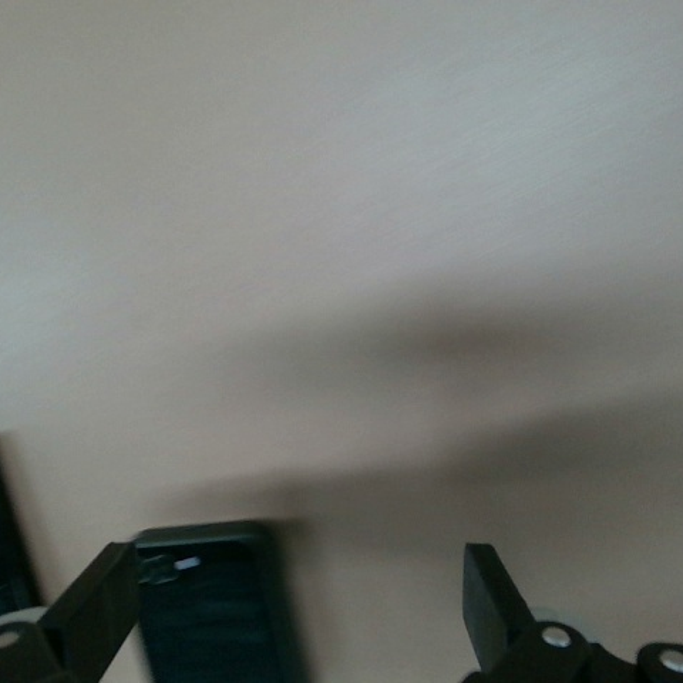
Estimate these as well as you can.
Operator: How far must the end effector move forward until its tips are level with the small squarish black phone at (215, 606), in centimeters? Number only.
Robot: 6.1
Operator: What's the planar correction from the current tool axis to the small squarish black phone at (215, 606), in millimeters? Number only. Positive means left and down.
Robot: [+40, +52]
